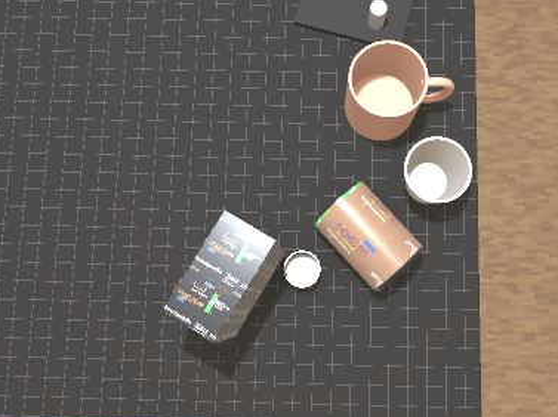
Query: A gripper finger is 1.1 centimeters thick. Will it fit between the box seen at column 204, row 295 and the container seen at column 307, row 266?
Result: no
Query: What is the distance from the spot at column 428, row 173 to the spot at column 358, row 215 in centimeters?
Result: 12.8 centimeters
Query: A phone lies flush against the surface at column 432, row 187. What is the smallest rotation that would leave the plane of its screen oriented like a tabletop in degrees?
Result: 1°
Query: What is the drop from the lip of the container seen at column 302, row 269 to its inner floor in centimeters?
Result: 2.5 centimeters
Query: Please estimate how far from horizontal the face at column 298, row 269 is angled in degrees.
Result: 0°
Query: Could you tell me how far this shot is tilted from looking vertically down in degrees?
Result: 9°
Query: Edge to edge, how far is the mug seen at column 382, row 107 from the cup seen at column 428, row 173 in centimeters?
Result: 3.0 centimeters
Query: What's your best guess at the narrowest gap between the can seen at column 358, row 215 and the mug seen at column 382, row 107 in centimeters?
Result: 6.1 centimeters
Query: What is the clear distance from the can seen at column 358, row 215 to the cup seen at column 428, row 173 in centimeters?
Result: 3.2 centimeters
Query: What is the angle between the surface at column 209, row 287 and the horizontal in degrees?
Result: 0°
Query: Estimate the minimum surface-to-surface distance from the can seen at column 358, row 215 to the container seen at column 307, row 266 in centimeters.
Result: 2.4 centimeters
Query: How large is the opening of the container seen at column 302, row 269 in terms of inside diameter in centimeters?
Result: 3.9 centimeters
